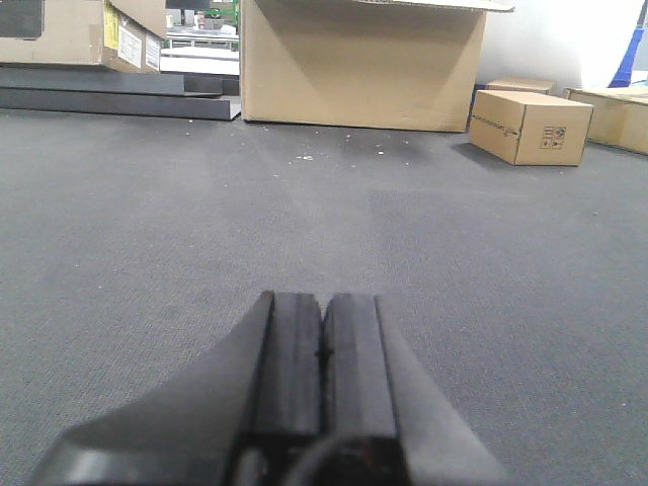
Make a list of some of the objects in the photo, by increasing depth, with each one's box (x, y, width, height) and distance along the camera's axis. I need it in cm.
small brown cardboard box: [470, 90, 122, 76], 76.3 cm
large brown cardboard box: [565, 86, 83, 68], 92.4 cm
black flat panel: [0, 68, 223, 28], 92.9 cm
large brown cardboard box: [241, 0, 269, 132], 93.5 cm
black flat panel: [0, 88, 240, 32], 94.5 cm
large brown cardboard box: [0, 0, 166, 72], 96.9 cm
small brown cardboard box: [486, 77, 70, 18], 97.5 cm

